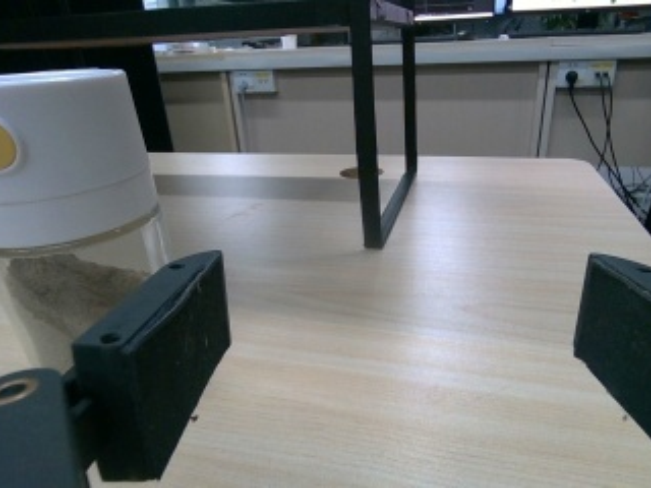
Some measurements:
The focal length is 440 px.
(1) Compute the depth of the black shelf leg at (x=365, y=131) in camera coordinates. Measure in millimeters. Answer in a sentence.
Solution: From the lens, the black shelf leg at (x=365, y=131) is about 331 millimeters away.
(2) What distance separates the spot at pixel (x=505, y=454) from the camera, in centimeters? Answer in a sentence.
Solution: The depth of the spot at pixel (x=505, y=454) is 18.2 centimeters.
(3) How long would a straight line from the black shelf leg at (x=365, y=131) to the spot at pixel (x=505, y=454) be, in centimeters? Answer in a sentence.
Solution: The vector from the black shelf leg at (x=365, y=131) to the spot at pixel (x=505, y=454) has a length of 23.4 centimeters.
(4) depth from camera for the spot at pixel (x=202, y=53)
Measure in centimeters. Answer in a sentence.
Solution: The range from the camera to the spot at pixel (x=202, y=53) is 167.0 centimeters.
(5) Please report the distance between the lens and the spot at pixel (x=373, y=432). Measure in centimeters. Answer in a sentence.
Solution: The distance from the camera to the spot at pixel (x=373, y=432) is 20.1 centimeters.
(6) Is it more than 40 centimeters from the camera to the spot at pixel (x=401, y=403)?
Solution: no
